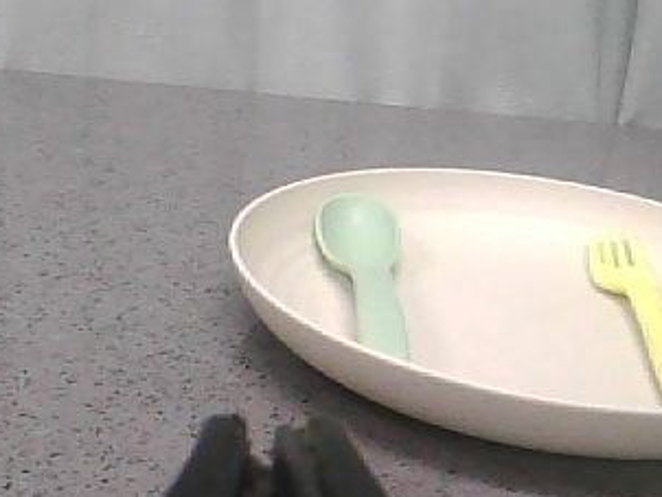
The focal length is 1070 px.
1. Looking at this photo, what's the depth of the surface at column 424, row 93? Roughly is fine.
0.77 m
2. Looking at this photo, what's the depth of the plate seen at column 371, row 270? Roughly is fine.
0.42 m
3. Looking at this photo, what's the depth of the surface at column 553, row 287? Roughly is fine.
0.45 m
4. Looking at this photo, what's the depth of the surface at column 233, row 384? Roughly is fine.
0.35 m
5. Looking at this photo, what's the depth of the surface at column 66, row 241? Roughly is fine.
0.45 m
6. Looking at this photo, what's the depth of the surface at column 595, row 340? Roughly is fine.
0.41 m
